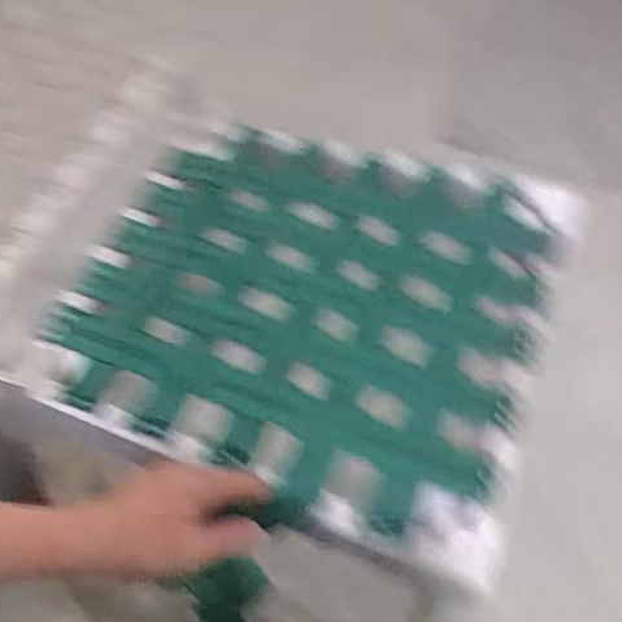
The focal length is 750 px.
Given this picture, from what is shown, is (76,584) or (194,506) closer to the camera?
(194,506)

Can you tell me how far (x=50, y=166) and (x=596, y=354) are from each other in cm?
98.3

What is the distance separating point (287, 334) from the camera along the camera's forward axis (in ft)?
2.36

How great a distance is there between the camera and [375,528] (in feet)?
1.97

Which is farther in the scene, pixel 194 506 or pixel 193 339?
pixel 193 339

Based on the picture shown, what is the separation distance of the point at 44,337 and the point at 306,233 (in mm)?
282

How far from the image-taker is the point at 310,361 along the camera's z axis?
69.0 centimetres

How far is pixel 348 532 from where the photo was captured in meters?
0.60

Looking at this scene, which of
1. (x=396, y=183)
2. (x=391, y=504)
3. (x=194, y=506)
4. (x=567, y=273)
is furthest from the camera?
(x=567, y=273)

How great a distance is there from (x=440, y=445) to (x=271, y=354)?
178mm

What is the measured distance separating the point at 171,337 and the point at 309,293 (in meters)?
0.14

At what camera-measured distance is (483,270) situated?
764 millimetres

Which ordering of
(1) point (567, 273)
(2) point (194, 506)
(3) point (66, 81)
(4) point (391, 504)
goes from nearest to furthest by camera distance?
1. (2) point (194, 506)
2. (4) point (391, 504)
3. (3) point (66, 81)
4. (1) point (567, 273)

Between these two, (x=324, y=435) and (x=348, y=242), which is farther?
(x=348, y=242)

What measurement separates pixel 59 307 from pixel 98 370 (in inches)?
3.29

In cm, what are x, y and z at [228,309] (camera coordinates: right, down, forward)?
(-8.3, -0.2, 74.5)

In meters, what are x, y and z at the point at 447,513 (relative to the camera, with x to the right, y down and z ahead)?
(0.114, 0.168, 0.614)

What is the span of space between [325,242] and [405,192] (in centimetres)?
12.0

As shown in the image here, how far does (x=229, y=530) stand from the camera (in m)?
0.56

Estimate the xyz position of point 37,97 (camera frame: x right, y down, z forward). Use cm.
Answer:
(-24.3, -19.0, 67.0)

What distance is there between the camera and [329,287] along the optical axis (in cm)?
75.3

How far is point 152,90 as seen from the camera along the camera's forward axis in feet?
2.50

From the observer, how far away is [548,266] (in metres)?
0.76
